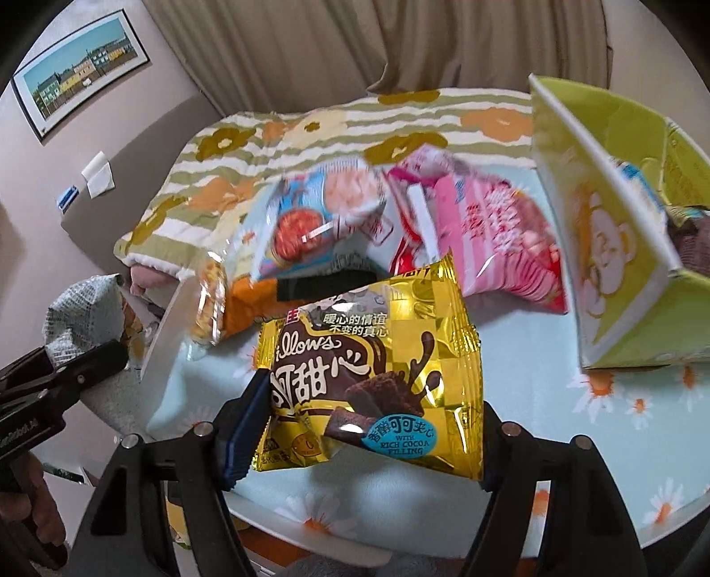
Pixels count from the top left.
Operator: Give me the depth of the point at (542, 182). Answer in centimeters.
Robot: 25.1 centimeters
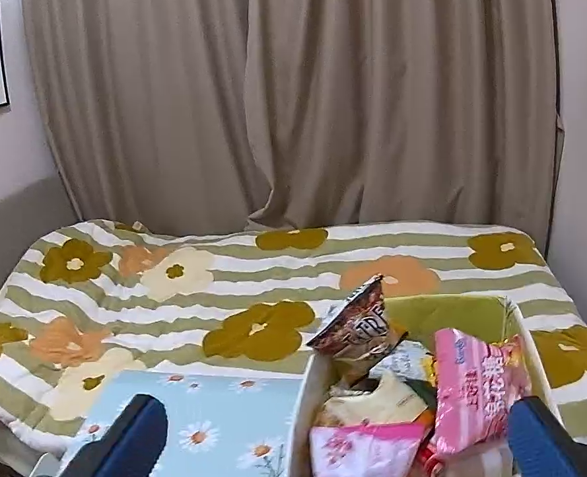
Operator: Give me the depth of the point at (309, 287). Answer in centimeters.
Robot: 118.2 centimeters
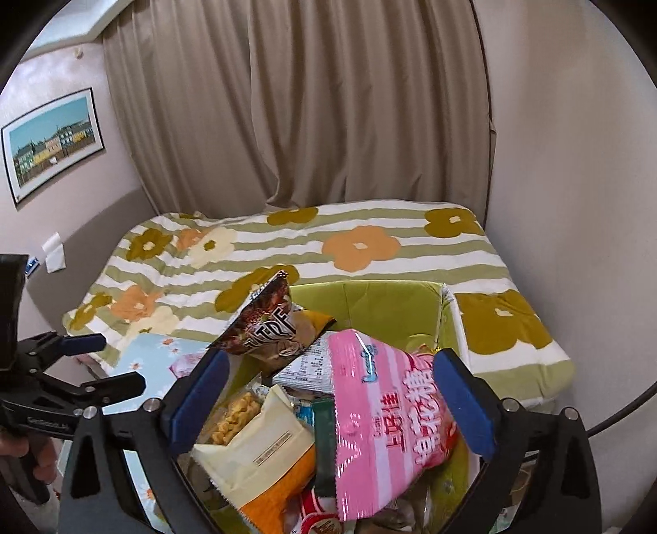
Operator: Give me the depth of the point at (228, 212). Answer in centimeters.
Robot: 154.0 centimeters
